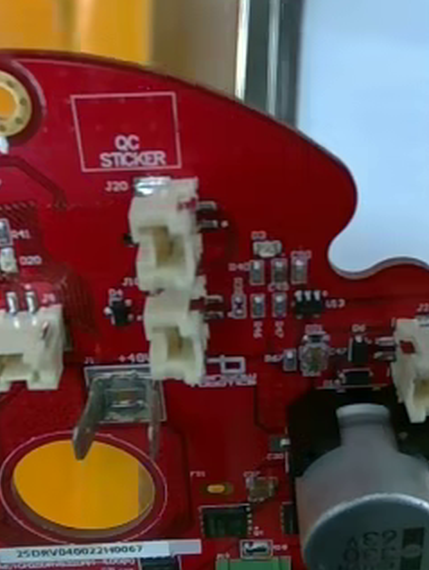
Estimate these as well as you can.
### How far is pixel <243, 63> from where the picture was taken?
8.0 inches

### Can you tell how far pixel <169, 18> is from the camera?
8.9 inches

### Compute the depth of pixel <417, 224> in camera coordinates.
9.9 inches

### Depth estimate for pixel <363, 63>, please.
9.3 inches

### Is it the case that pixel <419, 88> lies farther from the camera than pixel <262, 52>?
yes

